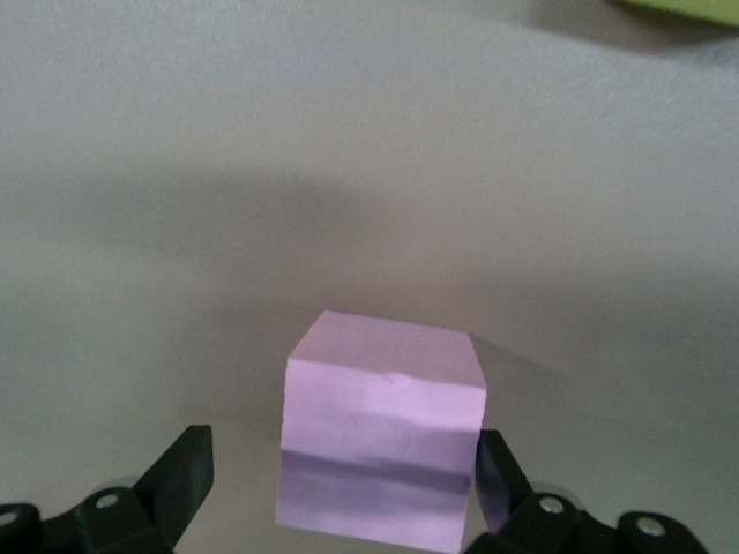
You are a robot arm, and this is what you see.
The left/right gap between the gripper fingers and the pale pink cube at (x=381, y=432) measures 13 mm right.
